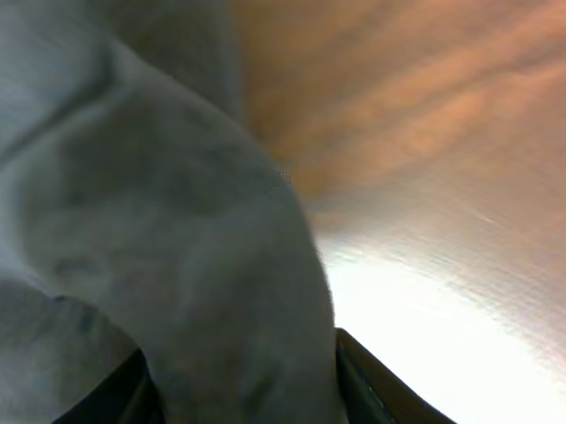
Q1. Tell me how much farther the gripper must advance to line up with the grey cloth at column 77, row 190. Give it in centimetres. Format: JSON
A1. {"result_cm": 6.2}

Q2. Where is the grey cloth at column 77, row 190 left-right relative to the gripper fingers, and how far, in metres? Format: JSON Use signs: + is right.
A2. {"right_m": -0.065}

